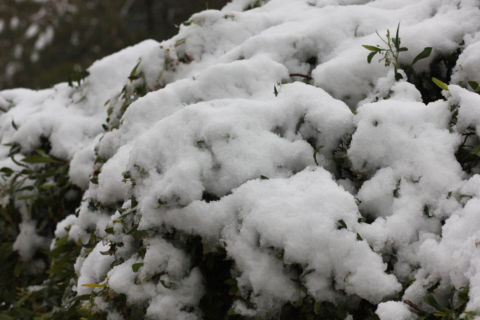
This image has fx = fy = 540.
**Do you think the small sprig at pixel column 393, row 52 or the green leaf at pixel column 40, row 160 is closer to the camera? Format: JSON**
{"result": "small sprig"}

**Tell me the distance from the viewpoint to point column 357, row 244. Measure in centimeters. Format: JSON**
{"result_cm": 46.1}

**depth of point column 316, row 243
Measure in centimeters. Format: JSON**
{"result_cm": 46.3}

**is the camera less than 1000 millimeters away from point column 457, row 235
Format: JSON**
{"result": true}

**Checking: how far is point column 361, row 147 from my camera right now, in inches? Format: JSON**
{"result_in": 20.2}

